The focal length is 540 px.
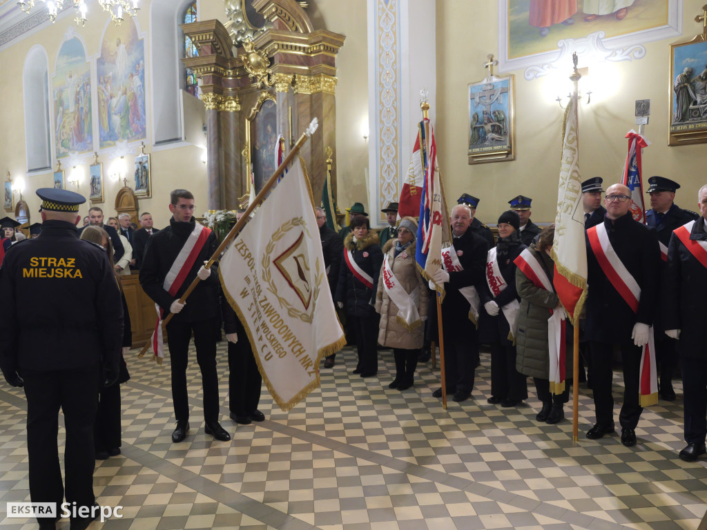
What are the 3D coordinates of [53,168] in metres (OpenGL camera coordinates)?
(-9.55, 3.09, -17.22)

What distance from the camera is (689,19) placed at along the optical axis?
6055 mm

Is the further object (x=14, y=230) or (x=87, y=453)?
(x=14, y=230)

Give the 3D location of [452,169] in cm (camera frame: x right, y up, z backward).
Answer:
(147, 142, -802)

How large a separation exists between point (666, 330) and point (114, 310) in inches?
134

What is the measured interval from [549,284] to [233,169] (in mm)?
8049

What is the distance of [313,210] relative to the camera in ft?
10.8

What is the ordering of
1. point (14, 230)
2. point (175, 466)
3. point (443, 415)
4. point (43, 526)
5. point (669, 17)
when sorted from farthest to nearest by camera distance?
point (14, 230), point (669, 17), point (443, 415), point (175, 466), point (43, 526)

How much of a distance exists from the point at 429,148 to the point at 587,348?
99.2 inches

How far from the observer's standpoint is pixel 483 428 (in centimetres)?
425

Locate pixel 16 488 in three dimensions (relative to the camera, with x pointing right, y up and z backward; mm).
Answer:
(-2110, -1400, -3389)

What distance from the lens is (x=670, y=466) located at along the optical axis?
3.50m

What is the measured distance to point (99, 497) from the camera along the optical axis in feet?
10.6

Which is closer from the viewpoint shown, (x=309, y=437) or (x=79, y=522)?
(x=79, y=522)

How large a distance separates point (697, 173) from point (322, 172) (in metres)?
5.34

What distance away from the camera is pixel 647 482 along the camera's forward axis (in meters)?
3.29

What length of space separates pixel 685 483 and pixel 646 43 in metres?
5.20

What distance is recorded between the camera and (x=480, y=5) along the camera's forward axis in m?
7.59

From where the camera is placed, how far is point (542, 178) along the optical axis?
718 cm

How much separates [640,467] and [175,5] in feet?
46.3

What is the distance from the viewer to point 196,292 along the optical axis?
3955mm

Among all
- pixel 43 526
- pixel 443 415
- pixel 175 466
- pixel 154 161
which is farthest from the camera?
pixel 154 161
